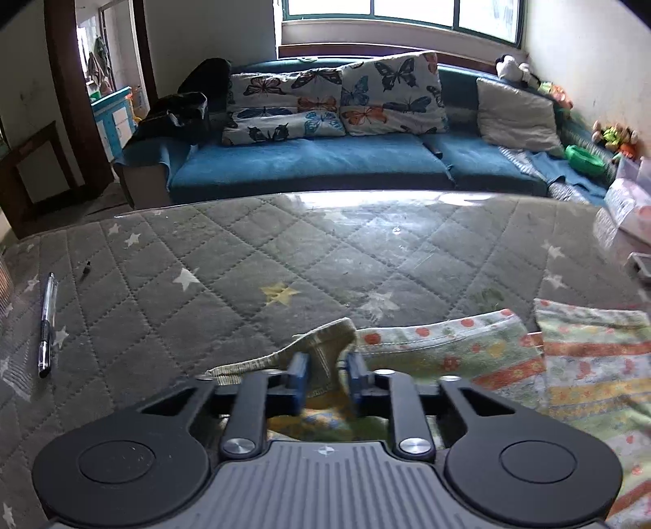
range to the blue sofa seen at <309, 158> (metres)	1.11
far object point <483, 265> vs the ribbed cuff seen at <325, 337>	point <483, 265>
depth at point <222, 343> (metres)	0.19
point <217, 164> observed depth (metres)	1.11
